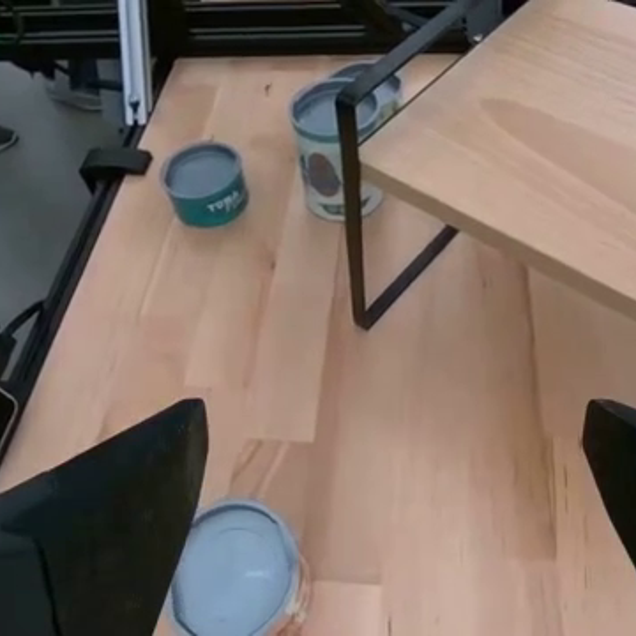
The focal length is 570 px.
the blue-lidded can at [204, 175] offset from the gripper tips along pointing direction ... 361 millimetres
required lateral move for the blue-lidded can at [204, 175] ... left
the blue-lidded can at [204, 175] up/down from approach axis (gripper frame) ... up 6 millimetres
